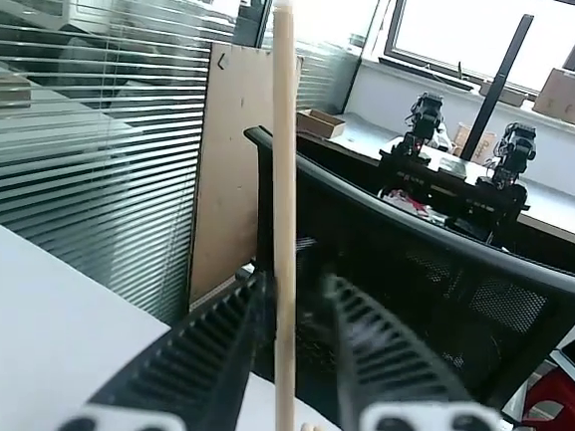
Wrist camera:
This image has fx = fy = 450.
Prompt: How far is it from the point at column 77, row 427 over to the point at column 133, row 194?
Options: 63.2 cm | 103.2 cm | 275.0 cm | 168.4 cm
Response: 103.2 cm

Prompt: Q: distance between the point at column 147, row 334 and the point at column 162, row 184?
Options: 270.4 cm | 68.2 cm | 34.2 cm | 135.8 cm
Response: 68.2 cm

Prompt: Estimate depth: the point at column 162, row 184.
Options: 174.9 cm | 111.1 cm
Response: 111.1 cm

